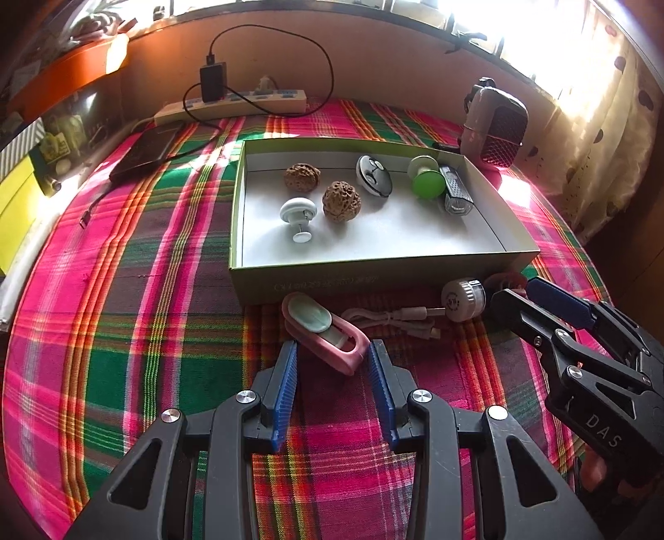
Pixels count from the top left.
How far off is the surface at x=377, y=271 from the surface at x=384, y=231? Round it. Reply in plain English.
My estimate is 7cm.

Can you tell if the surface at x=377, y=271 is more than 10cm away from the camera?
Yes

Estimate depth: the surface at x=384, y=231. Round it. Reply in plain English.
The depth is 19cm.

